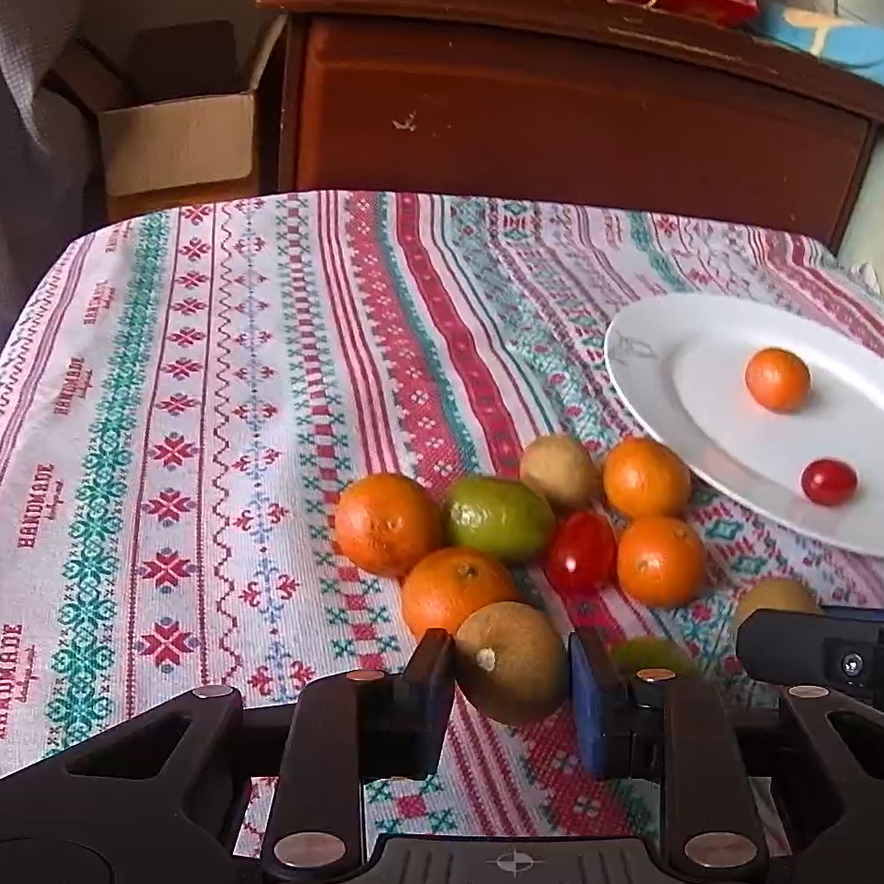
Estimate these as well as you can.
Pushing the wooden cabinet at column 571, row 109 to the cherry tomato at column 579, row 549 moves it, in depth from the camera, closer
To reach the horizontal middle of the picture, the cherry tomato at column 579, row 549 must slide left.
the brown round fruit at column 510, row 659 is the destination; in depth from the camera, the cherry tomato at column 579, row 549 goes closer
